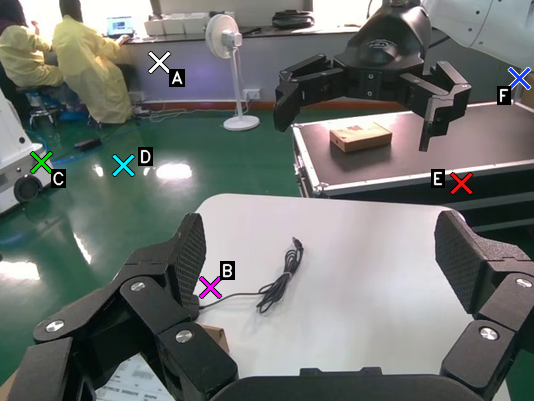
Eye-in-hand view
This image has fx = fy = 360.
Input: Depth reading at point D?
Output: The depth of point D is 2.73 m.
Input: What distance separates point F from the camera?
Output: Point F sits 2.67 m from the camera.
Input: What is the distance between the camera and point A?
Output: Point A lies at roughly 3.56 m from the camera.
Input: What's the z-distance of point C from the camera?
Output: From where the picture was taken, point C is about 2.50 m away.
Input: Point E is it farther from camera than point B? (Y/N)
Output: Y
